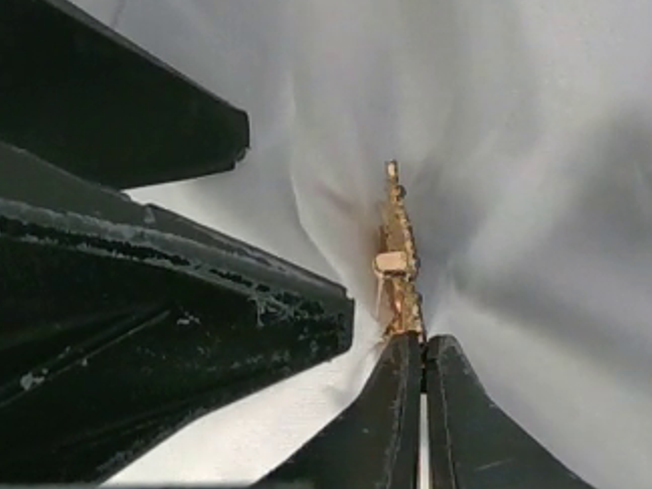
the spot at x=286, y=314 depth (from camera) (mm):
120
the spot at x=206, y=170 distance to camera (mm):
173
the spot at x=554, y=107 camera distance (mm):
146
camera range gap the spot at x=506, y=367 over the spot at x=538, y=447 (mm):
65
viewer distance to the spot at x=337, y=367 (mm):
168
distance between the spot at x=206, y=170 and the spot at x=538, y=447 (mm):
106
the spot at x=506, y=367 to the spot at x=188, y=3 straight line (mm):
106
